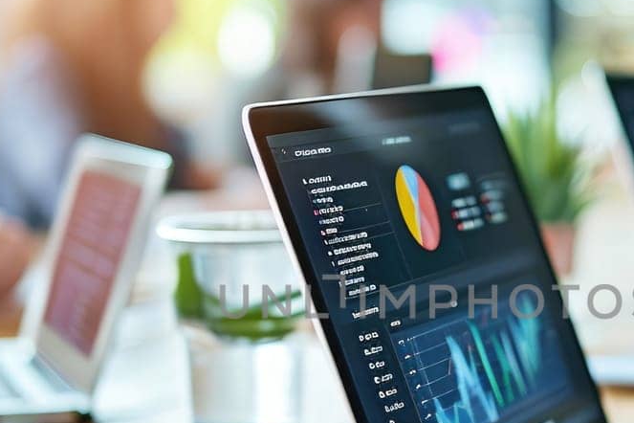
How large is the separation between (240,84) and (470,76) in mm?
1145

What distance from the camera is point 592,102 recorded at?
204 cm

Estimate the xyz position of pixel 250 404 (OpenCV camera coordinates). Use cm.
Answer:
(-5, 15, 113)

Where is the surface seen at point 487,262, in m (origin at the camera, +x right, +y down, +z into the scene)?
(0.12, 0.04, 1.04)

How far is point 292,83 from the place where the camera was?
4.01m

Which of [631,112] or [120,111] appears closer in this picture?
[631,112]

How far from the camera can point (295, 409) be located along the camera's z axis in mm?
1160

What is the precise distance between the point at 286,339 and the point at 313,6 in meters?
3.01

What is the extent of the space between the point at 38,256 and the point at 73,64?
2.84ft

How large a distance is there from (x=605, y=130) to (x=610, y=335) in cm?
29

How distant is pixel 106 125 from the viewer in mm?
3228

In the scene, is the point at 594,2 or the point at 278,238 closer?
the point at 278,238

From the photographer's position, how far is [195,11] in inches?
223

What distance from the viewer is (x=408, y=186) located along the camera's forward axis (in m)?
0.98

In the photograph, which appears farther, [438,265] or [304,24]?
[304,24]

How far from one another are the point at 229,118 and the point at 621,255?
2612 mm

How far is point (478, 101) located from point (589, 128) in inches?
36.7

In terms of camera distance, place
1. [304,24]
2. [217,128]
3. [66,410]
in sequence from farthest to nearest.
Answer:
[217,128] > [304,24] > [66,410]

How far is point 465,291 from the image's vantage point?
99cm

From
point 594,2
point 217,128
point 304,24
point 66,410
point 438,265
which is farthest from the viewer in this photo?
point 594,2

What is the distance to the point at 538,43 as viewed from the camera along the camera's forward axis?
6301 mm

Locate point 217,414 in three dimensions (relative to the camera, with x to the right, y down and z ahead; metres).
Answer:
(-0.08, 0.16, 1.14)

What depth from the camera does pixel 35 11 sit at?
326 cm
